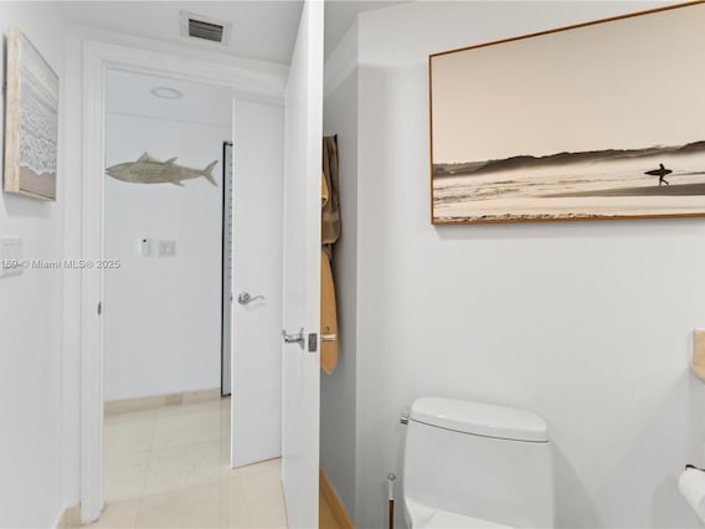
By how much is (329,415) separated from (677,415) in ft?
4.44

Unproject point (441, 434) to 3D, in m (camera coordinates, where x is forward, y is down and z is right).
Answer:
(1.24, 0.53, 0.28)

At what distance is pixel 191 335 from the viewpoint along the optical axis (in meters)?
3.06

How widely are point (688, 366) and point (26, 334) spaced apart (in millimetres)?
2058

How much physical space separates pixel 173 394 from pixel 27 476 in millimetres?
1722

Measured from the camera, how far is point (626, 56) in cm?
119

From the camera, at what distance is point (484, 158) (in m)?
1.36

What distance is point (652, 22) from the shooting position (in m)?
1.16

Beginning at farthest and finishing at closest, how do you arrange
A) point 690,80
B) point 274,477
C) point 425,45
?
point 274,477, point 425,45, point 690,80

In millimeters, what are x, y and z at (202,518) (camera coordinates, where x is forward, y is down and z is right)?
(1743, 1106, -651)

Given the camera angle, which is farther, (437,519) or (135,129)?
(135,129)

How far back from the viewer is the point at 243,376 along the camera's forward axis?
2.13 meters

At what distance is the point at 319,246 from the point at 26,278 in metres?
0.98

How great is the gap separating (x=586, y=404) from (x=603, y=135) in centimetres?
85

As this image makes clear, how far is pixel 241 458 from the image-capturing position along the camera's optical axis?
2.14 meters

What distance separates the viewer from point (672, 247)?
3.82 ft

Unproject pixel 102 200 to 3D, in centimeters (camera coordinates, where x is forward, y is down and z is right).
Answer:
(174, -28, -109)

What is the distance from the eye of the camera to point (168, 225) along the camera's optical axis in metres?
2.97

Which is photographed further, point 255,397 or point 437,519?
point 255,397

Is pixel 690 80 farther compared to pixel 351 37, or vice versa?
pixel 351 37

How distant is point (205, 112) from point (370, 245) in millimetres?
1931

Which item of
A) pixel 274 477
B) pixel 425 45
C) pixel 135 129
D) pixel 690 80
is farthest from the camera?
pixel 135 129

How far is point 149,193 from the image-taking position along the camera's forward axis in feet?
9.53
